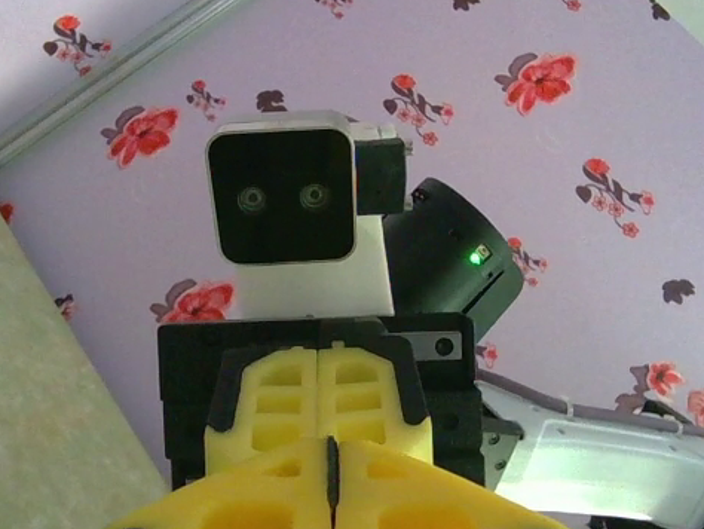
Q1. Estimate depth: point (195,286). (in cm) Format: JSON
A1. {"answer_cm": 79.1}

Q2. distance from camera to point (474,231) in cm? Format: JSON
A2. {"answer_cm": 26.6}

Q3. Looking at this photo, what's the depth of point (369,112) in cm? Format: JSON
A3. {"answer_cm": 83.4}

Q4. what depth is point (242,513) at
(in cm) Format: JSON
A4. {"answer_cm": 7.1}

Q5. Give the depth of point (242,140) relative to the camera. (in cm) Format: JSON
A5. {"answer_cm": 15.9}

Q6. How far back from the lens is point (150,309) in cm? Format: JSON
A6. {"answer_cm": 78.7}

